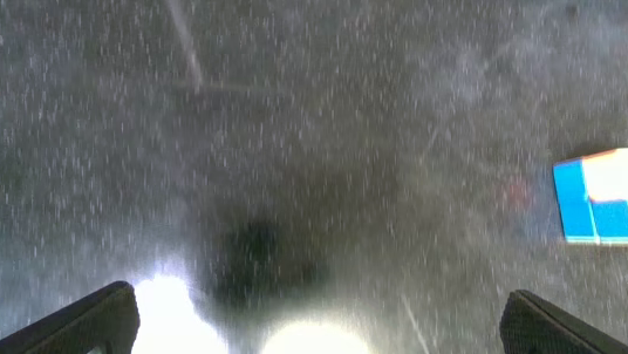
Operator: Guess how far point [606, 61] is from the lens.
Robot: about 11.0 inches
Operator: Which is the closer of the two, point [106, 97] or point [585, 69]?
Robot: point [106, 97]
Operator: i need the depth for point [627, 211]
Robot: about 8.2 inches
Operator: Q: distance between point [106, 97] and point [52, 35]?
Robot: about 1.9 inches
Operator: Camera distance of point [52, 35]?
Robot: about 8.6 inches
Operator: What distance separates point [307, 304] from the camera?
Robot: about 8.4 inches
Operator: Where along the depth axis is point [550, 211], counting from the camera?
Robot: about 9.8 inches
